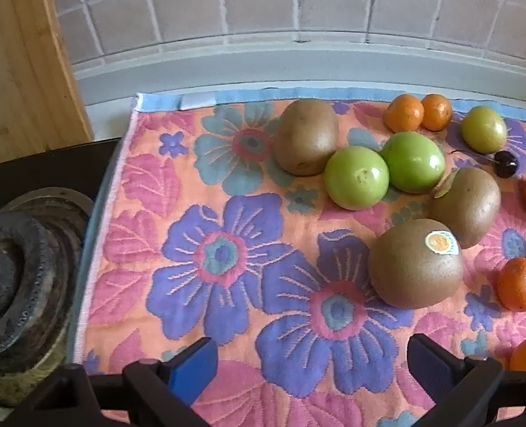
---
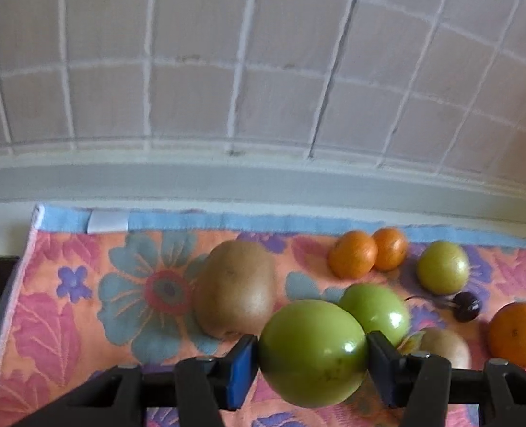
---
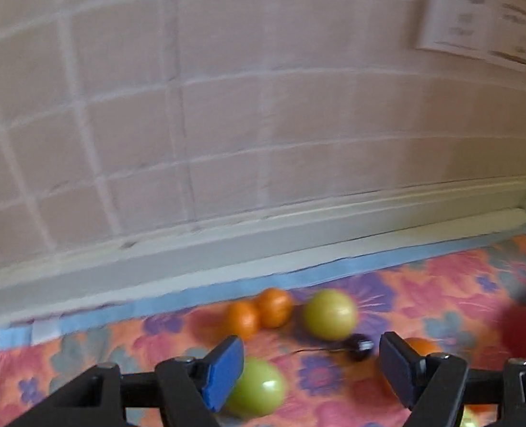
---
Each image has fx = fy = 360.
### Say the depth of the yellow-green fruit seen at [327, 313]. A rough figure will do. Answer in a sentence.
The yellow-green fruit seen at [327, 313] has a depth from the camera of 29 cm.

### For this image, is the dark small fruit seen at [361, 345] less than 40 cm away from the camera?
yep

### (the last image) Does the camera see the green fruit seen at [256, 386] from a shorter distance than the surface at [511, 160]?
yep

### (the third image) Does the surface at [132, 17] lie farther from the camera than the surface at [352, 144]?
nope

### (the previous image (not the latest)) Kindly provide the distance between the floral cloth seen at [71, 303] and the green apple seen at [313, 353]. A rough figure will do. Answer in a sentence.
Between the floral cloth seen at [71, 303] and the green apple seen at [313, 353], the distance is 18 cm.

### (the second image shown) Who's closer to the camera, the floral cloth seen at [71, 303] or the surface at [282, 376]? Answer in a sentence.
Of the floral cloth seen at [71, 303] and the surface at [282, 376], the shallower in depth is the surface at [282, 376].

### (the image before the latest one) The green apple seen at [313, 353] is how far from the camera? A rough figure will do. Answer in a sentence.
As far as I can tell, the green apple seen at [313, 353] is 12 cm from the camera.

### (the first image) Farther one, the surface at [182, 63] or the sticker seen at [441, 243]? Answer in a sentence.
Given the surface at [182, 63] and the sticker seen at [441, 243], the farther one from the lens is the surface at [182, 63].

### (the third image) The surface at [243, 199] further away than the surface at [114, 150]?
yep

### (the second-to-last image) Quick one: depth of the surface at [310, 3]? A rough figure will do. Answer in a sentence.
The distance from the camera to the surface at [310, 3] is 23 cm.

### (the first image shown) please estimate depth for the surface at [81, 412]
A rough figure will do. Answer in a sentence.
From where the picture was taken, the surface at [81, 412] is about 6 cm away.

